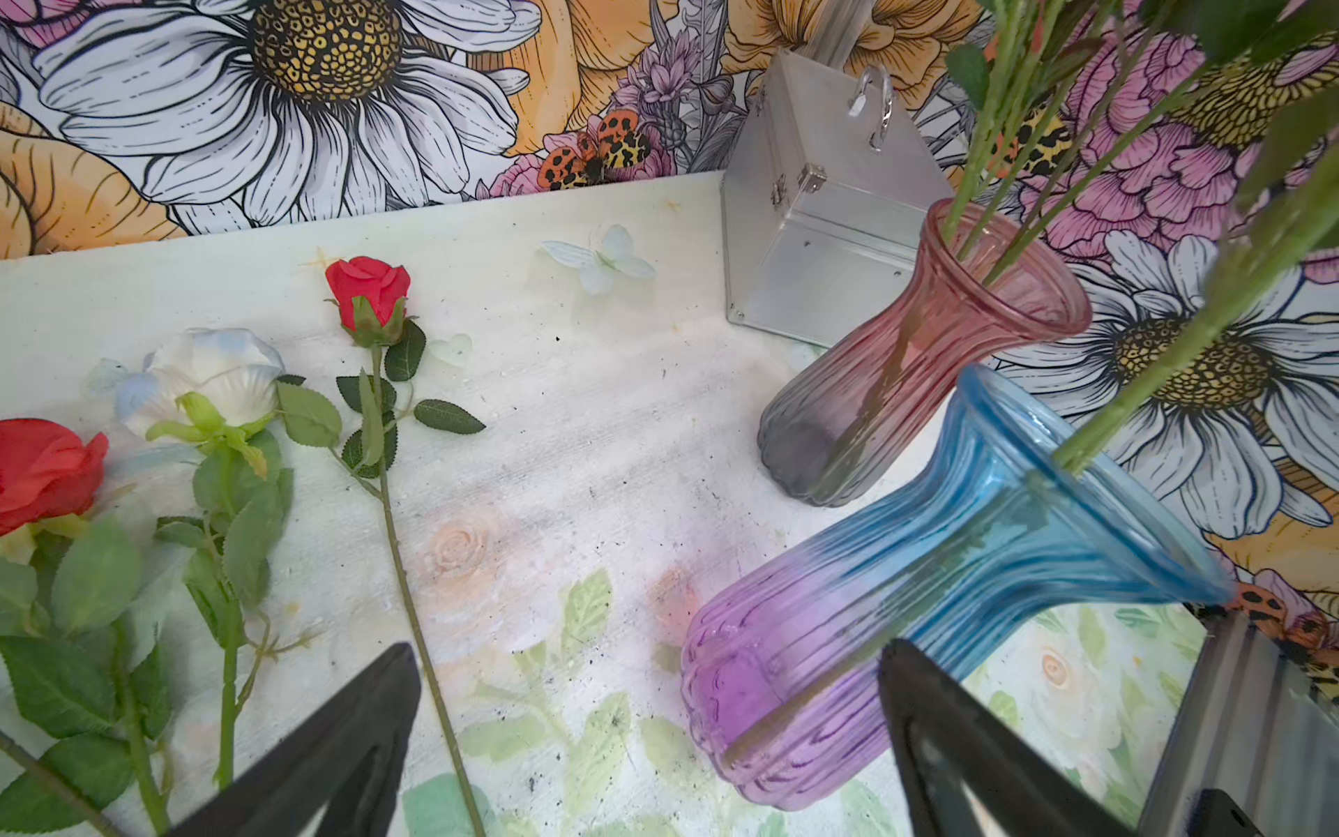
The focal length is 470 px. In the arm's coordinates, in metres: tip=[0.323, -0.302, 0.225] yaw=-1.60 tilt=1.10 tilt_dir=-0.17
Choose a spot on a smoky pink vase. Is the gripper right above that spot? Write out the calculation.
Smoky pink vase: pixel (858, 405)
Where the gripper would land: (554, 728)
Error right in the picture ≈ 0.186 m
Error up in the picture ≈ 0.181 m
Picture right, in the arm's axes = (cos(yaw), sin(yaw)) = (cos(-1.60), sin(-1.60)) = (-0.029, -1.000)
Picture up, in the arm's axes = (-sin(yaw), cos(yaw)) = (1.000, -0.029)
Move = error right × picture right + error up × picture up = 0.186 × (-0.029, -1.000) + 0.181 × (1.000, -0.029) = (0.176, -0.191) m
Goal = tip + move = (0.323, -0.302) + (0.176, -0.191) = (0.499, -0.493) m
Length of the move = √(0.176² + (-0.191)²) = 0.260 m
Lined up (within 0.02 m)? 0.260 ≥ 0.02, so no
